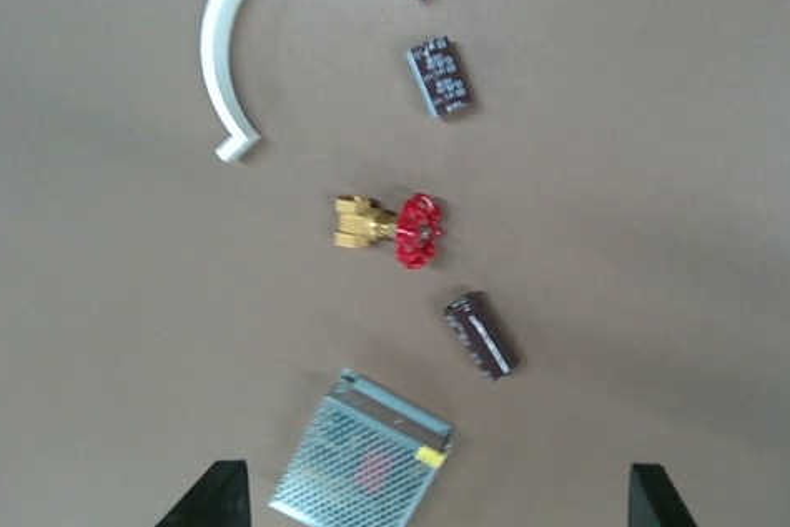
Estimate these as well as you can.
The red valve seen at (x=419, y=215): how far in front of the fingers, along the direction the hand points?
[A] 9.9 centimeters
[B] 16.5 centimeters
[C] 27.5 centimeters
C
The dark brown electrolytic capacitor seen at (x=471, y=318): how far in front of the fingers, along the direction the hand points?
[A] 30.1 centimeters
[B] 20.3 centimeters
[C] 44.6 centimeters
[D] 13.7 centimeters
A
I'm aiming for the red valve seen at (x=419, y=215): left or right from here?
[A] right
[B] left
B
